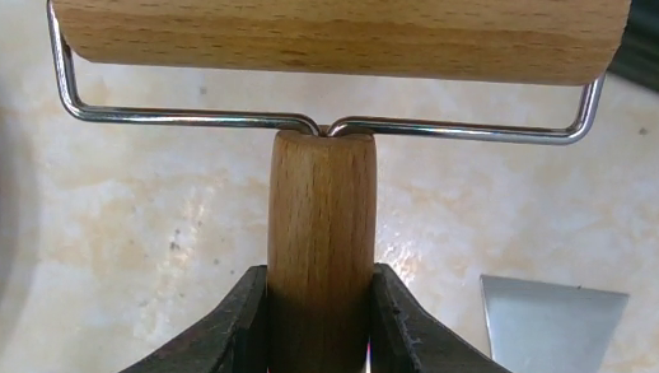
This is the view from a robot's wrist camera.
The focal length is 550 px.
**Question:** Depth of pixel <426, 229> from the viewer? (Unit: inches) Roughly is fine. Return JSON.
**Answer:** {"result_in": 12}

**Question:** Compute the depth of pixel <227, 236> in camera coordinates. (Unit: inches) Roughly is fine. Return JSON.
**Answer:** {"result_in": 12}

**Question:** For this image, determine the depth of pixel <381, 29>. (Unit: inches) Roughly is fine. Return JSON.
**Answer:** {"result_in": 4}

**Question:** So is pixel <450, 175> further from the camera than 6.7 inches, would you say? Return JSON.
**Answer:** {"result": true}

